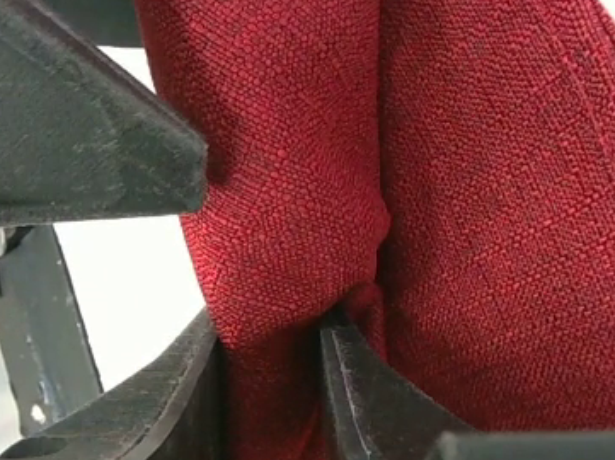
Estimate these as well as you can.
fingertips to the cloth at x=452, y=157, forward component along the tool axis only? Use a full sentence.
In the gripper's forward direction, the gap from the tips to the cloth at x=452, y=157 measures 0.008 meters.
What lateral offset do the fingertips have to make up to be aligned with the cloth at x=452, y=157? Use a full sentence.
The off-center distance of the cloth at x=452, y=157 from the gripper centerline is 0.033 meters to the right.
